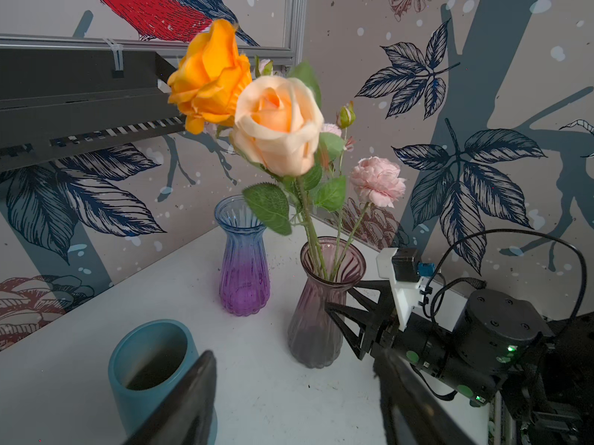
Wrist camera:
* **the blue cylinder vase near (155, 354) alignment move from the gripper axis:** Left 15 centimetres / down 16 centimetres.
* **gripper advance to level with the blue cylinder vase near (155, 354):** 12 centimetres.
